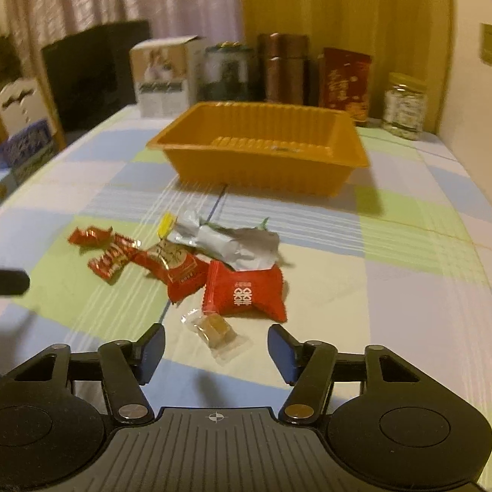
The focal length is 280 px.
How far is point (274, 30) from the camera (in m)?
0.466
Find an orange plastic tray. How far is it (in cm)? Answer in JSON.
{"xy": [223, 132], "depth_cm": 46.6}
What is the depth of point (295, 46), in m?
0.422
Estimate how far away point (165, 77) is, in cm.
50.1
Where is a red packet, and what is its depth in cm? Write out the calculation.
Location: (183, 272)
Opposite edges: (154, 245), (196, 290)
Apparent size = √((196 - 154)² + (290 - 245)²) = 62 px
Real size ≈ 5.3 cm
Distance from the camera = focal length · real size / apparent size = 280 · 5.3 / 62 = 23.9 cm
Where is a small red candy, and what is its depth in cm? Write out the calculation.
Location: (232, 293)
Opposite edges: (206, 285), (282, 294)
Apparent size = √((282 - 206)² + (294 - 285)²) = 77 px
Real size ≈ 6.1 cm
Distance from the camera = focal length · real size / apparent size = 280 · 6.1 / 77 = 22.2 cm
